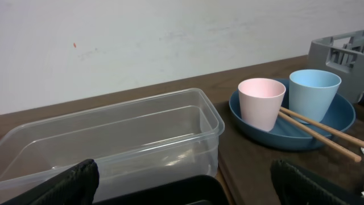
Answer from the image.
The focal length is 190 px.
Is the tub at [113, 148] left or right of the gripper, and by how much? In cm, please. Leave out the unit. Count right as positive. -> -13
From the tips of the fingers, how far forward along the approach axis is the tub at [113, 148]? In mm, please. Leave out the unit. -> 210
